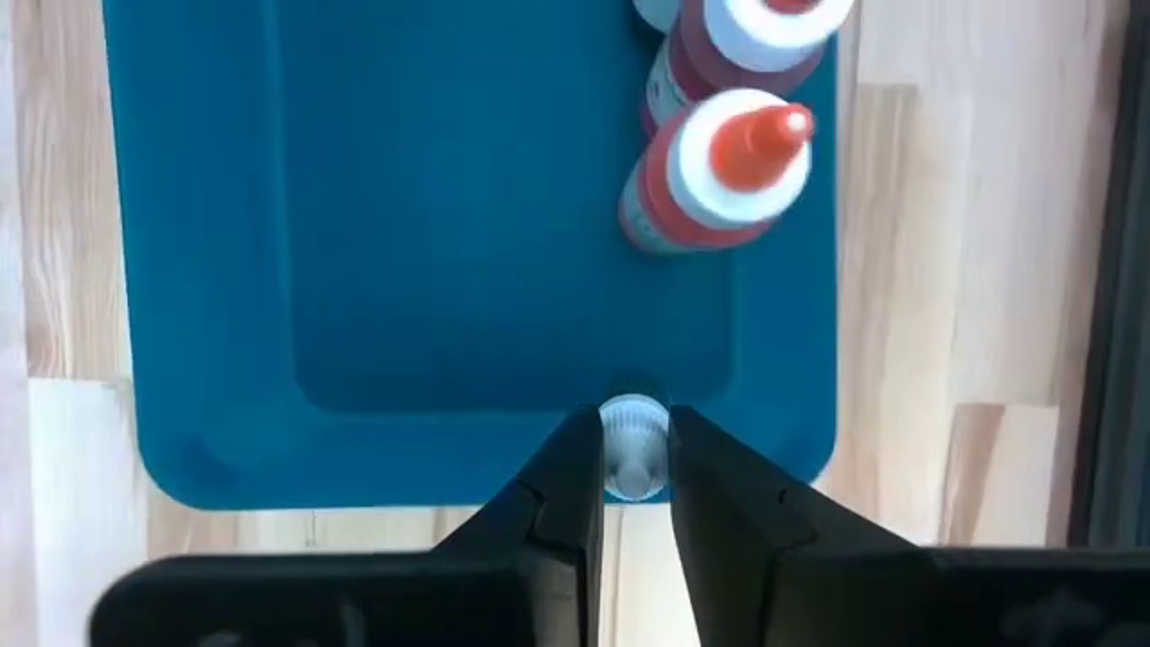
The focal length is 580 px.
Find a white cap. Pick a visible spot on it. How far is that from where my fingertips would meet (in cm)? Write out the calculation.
Where the fingertips would meet: pixel (633, 425), depth ≈ 10.9 cm
White cap: pixel (629, 443), depth ≈ 10.5 cm
Ahead = object depth − fingertip depth = 10.5 − 10.9 = -0.4 cm
Right of the fingertips ≈ -0.1 cm
Down from the fingertips ≈ 0.2 cm
Distance = √(ahead² + right² + down²) = √((-0.4)² + (-0.1)² + 0.2²) = 0.5 cm
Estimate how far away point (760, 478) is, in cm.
7.5
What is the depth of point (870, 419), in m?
0.223
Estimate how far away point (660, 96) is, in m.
0.171
